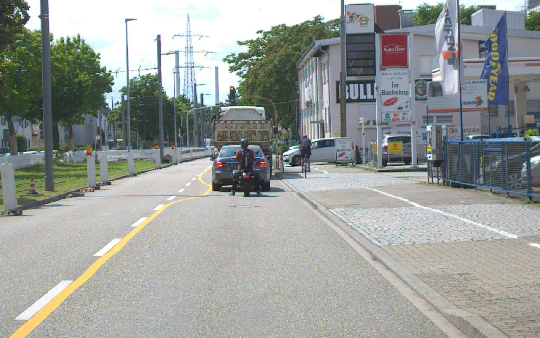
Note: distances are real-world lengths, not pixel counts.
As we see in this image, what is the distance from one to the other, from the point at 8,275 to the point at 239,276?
8.89ft

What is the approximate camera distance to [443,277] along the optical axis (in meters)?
14.3

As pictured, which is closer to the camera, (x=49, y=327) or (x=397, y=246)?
(x=49, y=327)

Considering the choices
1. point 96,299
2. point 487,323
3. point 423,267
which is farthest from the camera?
point 423,267

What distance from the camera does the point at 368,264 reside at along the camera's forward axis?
16.4 metres

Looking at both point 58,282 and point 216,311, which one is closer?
point 216,311

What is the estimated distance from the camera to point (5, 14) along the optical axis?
72.0 meters

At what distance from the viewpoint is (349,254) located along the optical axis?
1751cm

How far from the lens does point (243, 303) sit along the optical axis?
1246 centimetres

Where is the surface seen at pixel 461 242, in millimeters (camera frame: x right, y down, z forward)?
(2680, 1018, 18358)

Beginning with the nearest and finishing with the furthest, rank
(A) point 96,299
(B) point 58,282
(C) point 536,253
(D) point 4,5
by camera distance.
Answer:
(A) point 96,299 → (B) point 58,282 → (C) point 536,253 → (D) point 4,5

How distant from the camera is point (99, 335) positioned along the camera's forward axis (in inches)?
406

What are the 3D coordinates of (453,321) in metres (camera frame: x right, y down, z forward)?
(1.60, 1.32, 11.42)

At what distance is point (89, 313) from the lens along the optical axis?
38.1ft

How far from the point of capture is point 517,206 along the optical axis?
26.1 metres

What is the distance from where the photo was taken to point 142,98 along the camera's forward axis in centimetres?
7460

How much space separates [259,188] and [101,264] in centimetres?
2168

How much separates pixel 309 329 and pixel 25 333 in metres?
2.33

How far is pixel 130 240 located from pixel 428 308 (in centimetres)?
825

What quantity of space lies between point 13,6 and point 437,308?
205 ft

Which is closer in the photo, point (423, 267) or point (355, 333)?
point (355, 333)

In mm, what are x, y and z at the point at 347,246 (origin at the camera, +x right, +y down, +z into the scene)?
(1121, 1107, 18865)

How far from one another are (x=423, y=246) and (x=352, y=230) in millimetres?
4096
